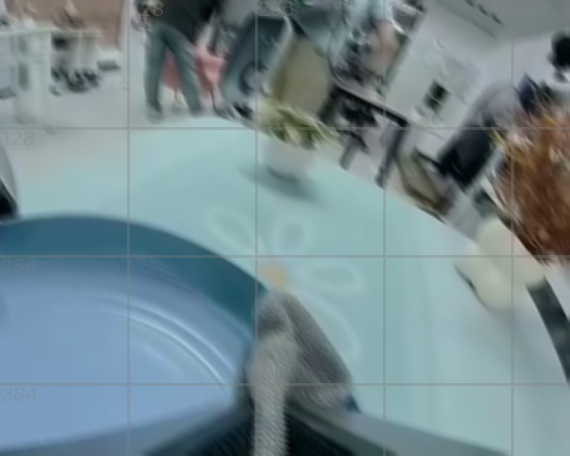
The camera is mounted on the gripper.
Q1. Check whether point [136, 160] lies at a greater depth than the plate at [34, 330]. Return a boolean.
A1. true

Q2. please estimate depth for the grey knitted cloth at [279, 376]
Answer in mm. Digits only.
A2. 93

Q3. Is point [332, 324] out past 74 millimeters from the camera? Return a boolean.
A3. true

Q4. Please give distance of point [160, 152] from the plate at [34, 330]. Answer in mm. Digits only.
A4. 225

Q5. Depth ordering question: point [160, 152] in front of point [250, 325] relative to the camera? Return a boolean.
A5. false

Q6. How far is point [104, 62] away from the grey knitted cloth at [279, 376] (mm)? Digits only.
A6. 5135

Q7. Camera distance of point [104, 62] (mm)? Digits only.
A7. 3306

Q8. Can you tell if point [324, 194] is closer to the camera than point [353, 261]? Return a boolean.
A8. false

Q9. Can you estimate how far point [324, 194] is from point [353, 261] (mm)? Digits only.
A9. 110

